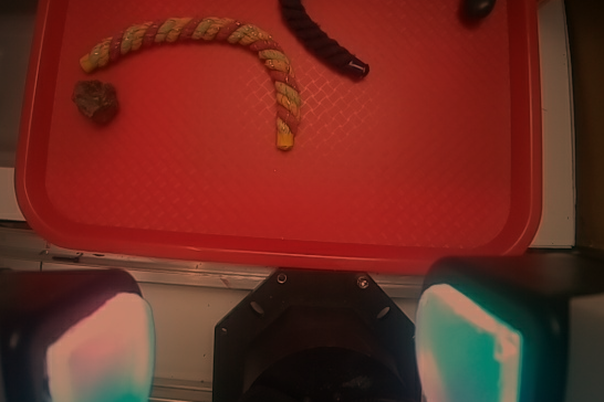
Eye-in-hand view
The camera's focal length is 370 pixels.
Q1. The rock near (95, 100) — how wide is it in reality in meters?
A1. Approximately 0.037 meters.

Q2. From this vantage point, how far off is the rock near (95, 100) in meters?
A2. About 0.271 meters from the camera.

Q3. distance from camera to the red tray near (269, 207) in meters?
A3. The depth is 0.287 meters.

